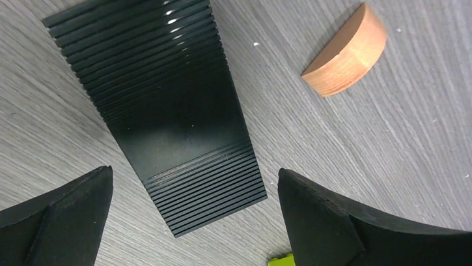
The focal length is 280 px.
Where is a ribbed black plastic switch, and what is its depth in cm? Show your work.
Location: (164, 101)
Edges: (108, 128), (230, 75)
Span in pixels = √((230 - 108)² + (128 - 75)²) = 133 px
Real span ≈ 6.3 cm
Depth = focal length × real span / span in pixels = 280 × 6.3 / 133 = 13.3 cm
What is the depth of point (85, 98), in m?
0.151
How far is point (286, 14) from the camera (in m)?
0.153
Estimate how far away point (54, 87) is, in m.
0.145
